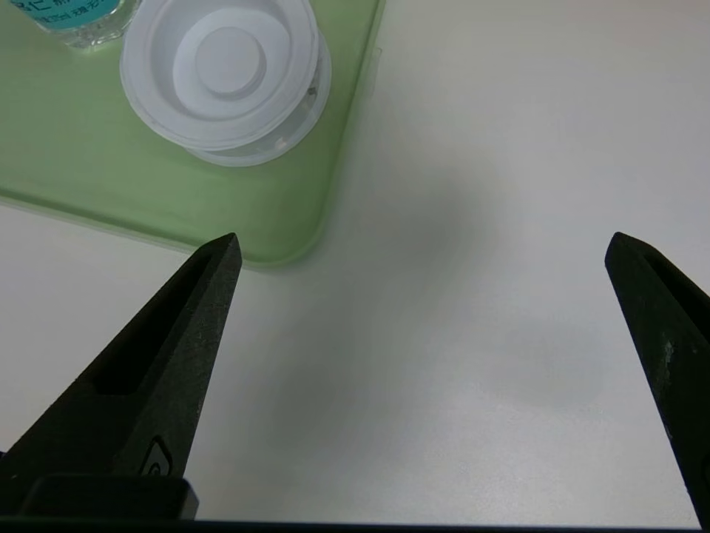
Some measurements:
1. Give me the depth of the spot at [504, 161].
approx. 26.2 cm
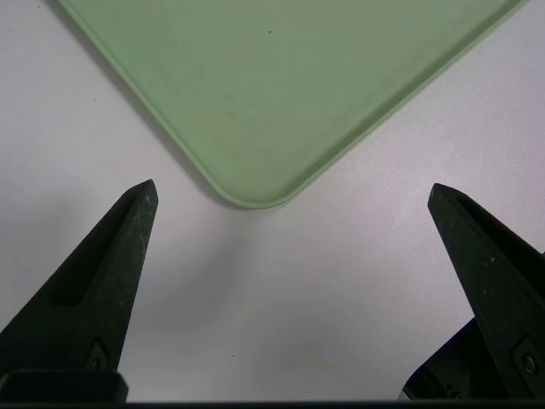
2. Give me the depth of the spot at [544, 174].
approx. 25.3 cm
